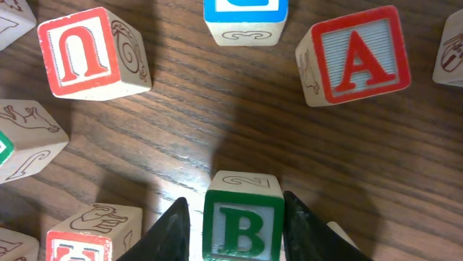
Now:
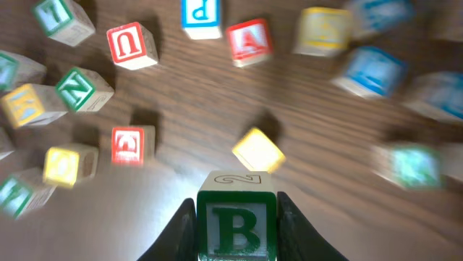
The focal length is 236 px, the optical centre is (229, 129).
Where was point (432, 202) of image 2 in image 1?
out of view
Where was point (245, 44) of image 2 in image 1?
[351, 68]
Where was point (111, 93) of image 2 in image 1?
[62, 144]
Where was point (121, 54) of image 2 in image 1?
[68, 77]
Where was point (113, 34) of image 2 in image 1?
[50, 32]
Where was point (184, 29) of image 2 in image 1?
[207, 24]
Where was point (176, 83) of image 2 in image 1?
[185, 129]
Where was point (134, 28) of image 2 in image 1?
[96, 20]
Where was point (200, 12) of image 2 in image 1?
out of view
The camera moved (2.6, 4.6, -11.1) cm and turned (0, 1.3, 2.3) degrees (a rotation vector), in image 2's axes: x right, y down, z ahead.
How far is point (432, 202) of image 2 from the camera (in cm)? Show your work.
Match in image 1: out of view, so can't triangulate
Depth ~ 21.9 cm
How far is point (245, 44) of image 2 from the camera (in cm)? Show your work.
Match in image 1: (351, 68)
Lens distortion: small
With the camera's turn undone = (351, 68) rotated by (0, -1.3, -2.3) degrees = (342, 64)
Shift in x = 342 - 245 = 97 px
Pixels from centre = 342 - 229 = 113 px
Depth = (focal length * move right - pixels from centre * move ahead) / shift = (236 * 2.6 - 113 * (-11.1)) / 97 = (613.6 - (-1254.3)) / 97 = 1867.9 / 97 = 19.3 cm
